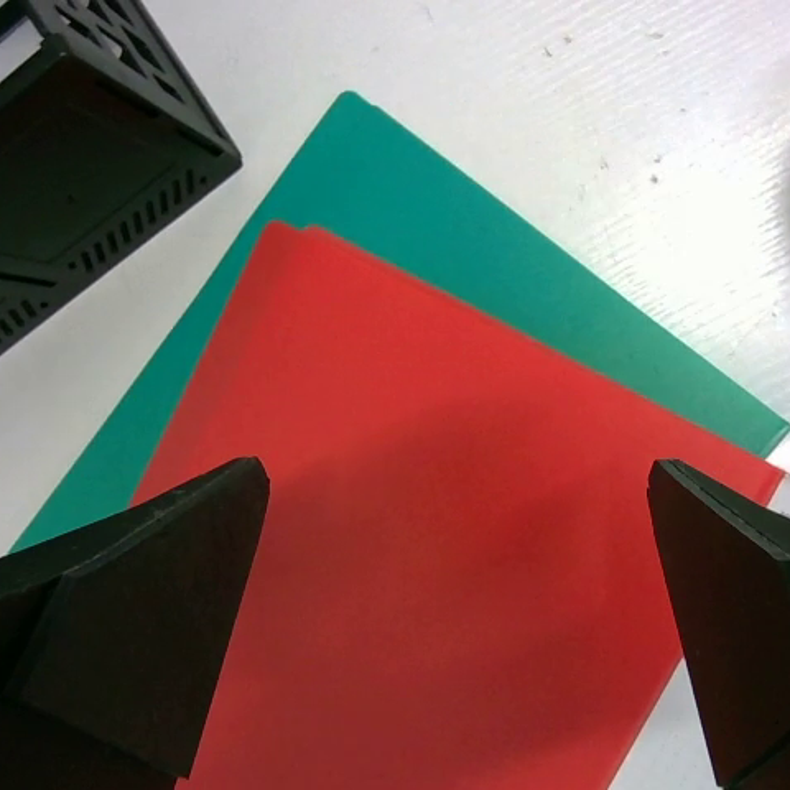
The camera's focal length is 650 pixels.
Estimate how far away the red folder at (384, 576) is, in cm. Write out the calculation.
Actual size ~ 20.1 cm
Edges: (155, 457), (647, 714)
Size in pixels = sqrt((647 - 155)**2 + (714 - 457)**2) = 555 px
Depth = focal length * actual size / size in pixels = 650 * 20.1 / 555 = 23.5 cm
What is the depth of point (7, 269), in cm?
21.7
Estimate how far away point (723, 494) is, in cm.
11.7
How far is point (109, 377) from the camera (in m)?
0.26
